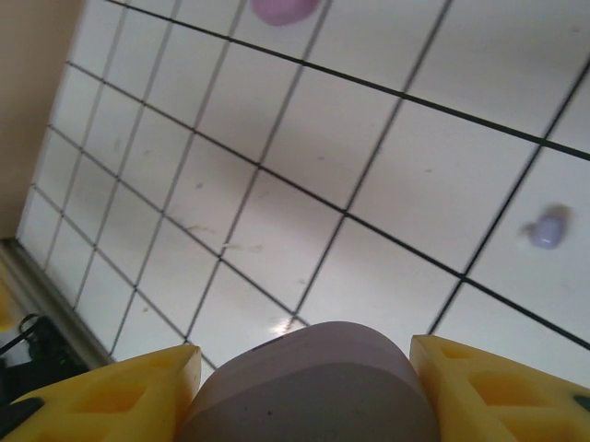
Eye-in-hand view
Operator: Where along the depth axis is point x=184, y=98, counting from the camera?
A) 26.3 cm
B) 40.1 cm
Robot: B
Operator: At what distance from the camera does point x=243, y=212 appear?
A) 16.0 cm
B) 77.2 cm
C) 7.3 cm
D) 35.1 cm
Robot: D
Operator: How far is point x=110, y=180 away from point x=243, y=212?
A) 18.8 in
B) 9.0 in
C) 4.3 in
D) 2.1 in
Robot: B
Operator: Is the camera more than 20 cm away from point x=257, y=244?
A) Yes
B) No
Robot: A
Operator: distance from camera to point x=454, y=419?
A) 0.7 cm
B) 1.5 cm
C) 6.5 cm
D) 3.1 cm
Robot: C
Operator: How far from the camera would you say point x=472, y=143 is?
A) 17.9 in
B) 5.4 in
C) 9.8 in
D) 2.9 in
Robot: C
